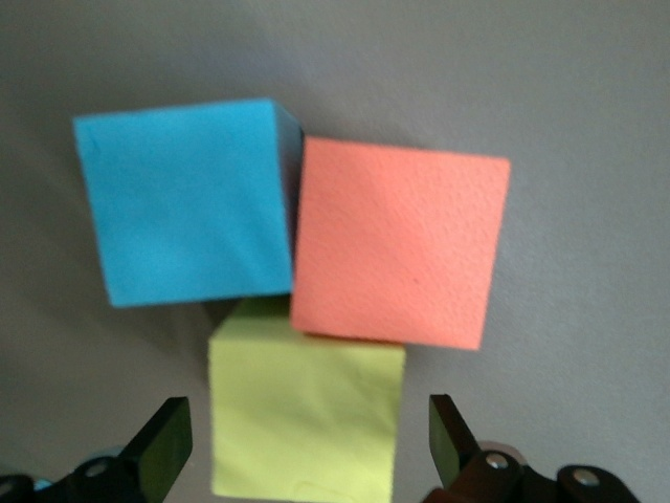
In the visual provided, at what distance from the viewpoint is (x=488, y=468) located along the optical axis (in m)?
0.100

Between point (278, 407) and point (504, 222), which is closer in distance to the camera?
point (278, 407)

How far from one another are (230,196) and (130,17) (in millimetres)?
107

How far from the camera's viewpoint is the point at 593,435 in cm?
19.5

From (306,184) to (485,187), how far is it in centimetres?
5.1

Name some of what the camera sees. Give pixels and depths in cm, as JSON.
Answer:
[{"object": "light-blue cube", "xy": [184, 199], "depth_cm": 12.0}, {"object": "yellow cube", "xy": [307, 414], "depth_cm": 13.6}, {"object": "orange cube", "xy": [398, 246], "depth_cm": 12.0}]

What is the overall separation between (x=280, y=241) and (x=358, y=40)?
0.098m

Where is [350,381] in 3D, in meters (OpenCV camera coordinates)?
(0.004, 0.042, 0.133)

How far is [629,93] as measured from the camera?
0.166 meters

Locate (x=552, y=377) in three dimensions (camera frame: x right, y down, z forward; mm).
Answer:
(102, 59, 191)

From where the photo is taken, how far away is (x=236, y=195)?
0.119 metres

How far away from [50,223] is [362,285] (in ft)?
0.499

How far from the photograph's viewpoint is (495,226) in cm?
11.8

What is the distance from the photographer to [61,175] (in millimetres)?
178

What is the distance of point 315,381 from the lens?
0.439 feet

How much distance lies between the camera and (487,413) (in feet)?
0.640

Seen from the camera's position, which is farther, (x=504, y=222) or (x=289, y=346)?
(x=504, y=222)

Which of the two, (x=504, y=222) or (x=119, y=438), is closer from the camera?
(x=504, y=222)
